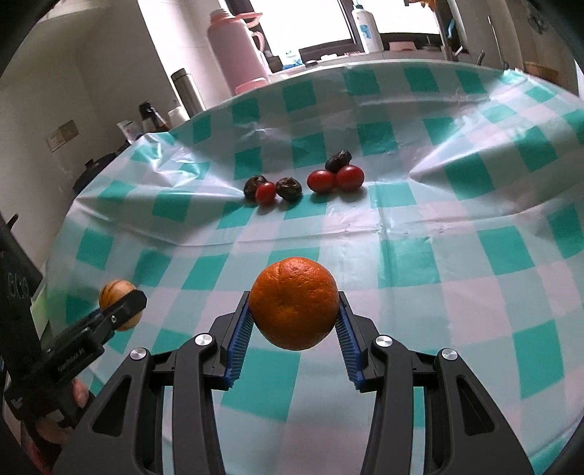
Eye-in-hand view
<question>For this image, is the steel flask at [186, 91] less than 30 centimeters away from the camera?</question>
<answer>No</answer>
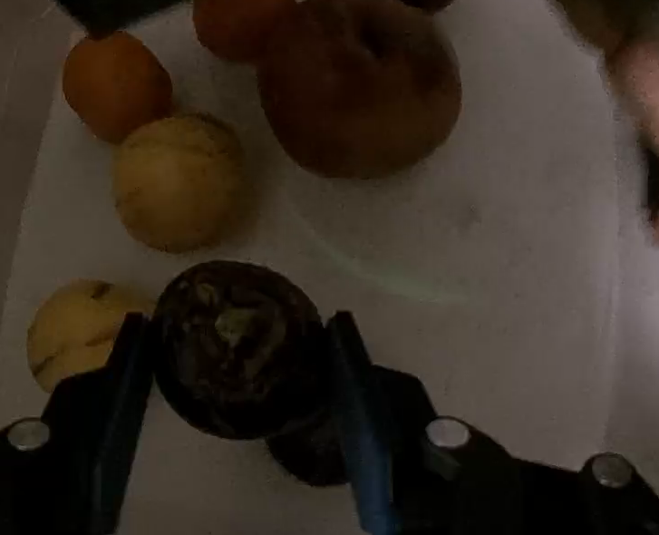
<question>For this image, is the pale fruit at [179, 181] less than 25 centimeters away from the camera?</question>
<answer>Yes</answer>
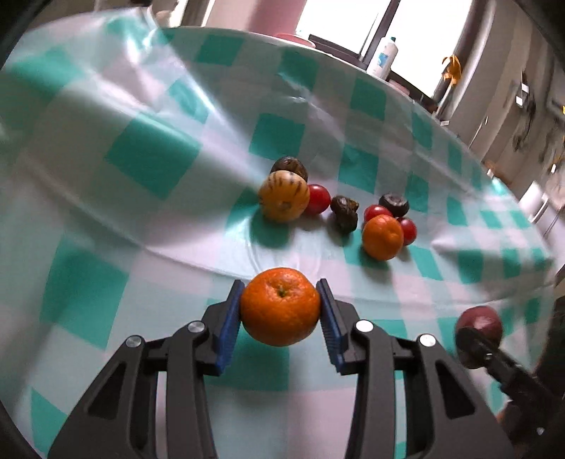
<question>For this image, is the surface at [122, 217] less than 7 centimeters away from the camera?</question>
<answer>No</answer>
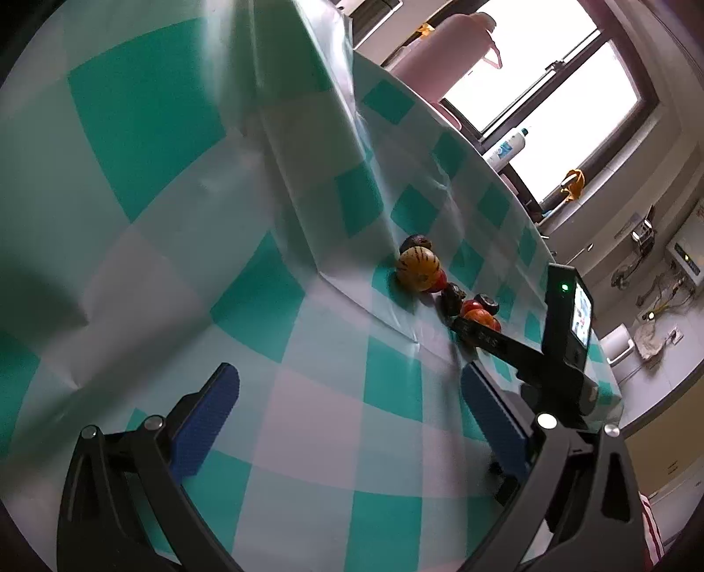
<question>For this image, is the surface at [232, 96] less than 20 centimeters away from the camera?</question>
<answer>Yes</answer>
